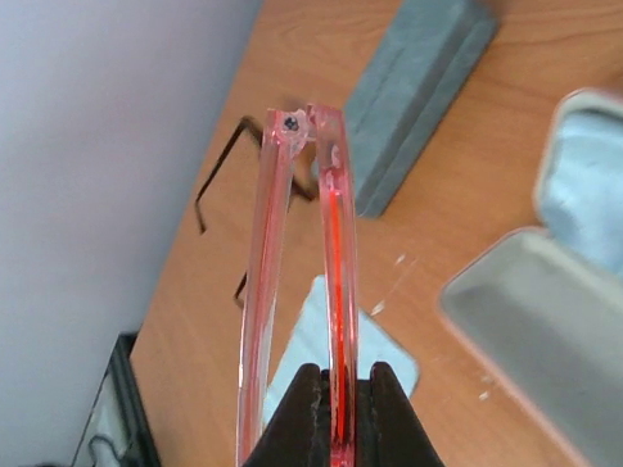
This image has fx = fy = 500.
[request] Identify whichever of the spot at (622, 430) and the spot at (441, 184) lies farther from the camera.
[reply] spot at (441, 184)
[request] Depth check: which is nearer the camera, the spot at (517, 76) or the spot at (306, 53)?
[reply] spot at (517, 76)
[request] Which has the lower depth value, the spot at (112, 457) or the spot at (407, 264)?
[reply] spot at (407, 264)
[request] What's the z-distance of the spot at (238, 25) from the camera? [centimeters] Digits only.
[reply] 71.3
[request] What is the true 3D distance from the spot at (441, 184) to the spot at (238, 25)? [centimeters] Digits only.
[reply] 50.8
